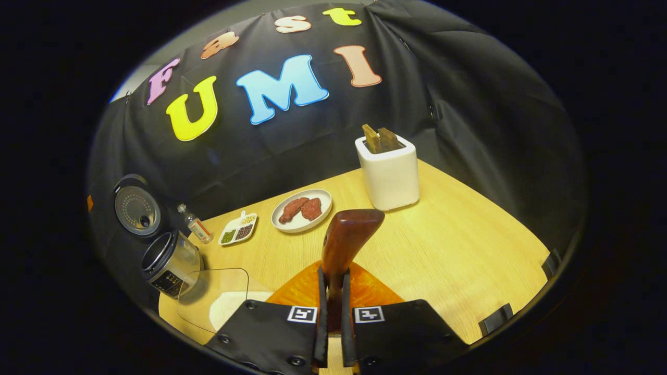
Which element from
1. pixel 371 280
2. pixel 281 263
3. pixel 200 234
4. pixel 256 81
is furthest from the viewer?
pixel 256 81

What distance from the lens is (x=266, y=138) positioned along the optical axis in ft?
2.13

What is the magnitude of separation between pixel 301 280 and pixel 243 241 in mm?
459

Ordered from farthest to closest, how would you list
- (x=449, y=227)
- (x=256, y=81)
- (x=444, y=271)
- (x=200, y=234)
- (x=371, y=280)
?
1. (x=256, y=81)
2. (x=200, y=234)
3. (x=449, y=227)
4. (x=444, y=271)
5. (x=371, y=280)

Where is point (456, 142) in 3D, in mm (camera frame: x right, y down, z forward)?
(553, -250, 573)

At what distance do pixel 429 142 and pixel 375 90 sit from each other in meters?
0.40

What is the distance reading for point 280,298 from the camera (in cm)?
7.3

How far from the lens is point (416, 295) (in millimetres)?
178

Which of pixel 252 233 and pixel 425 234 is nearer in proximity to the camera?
pixel 425 234

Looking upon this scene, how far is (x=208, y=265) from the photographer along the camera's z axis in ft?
1.20

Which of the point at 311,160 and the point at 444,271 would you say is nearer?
the point at 444,271

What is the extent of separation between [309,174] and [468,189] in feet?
2.10

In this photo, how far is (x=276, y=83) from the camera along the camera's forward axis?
0.54 metres

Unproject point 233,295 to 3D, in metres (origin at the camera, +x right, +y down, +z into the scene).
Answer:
(-0.241, 0.279, 0.256)

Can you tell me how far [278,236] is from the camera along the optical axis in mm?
435

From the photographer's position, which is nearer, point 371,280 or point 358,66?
point 371,280

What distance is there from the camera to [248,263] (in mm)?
355

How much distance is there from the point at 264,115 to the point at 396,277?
2.522 ft

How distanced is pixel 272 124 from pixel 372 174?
21.22 inches

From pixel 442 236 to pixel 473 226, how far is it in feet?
0.25

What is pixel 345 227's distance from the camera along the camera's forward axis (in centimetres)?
7.9

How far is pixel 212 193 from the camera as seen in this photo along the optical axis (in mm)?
674

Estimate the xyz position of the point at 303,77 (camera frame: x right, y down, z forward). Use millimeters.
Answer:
(-139, -565, 554)
